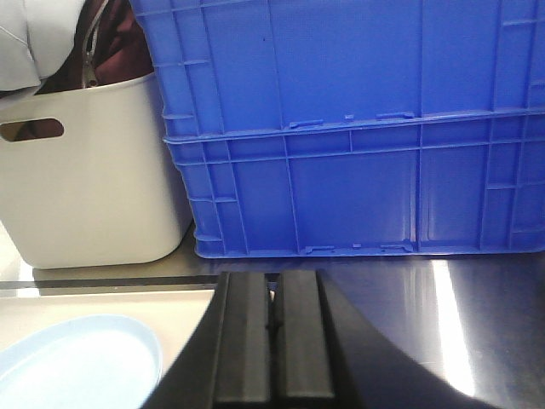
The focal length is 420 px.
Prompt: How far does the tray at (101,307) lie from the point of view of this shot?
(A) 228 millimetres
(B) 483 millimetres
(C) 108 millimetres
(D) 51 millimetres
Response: (B)

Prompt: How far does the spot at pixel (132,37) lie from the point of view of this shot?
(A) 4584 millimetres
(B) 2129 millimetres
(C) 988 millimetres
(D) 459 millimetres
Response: (D)

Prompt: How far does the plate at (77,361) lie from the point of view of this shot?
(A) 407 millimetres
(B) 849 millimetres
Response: (A)

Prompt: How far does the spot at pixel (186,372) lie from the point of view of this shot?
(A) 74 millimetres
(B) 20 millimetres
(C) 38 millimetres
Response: (A)

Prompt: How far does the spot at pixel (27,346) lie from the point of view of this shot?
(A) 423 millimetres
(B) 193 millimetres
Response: (A)

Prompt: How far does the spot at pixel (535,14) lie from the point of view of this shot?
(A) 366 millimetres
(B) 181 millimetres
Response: (A)

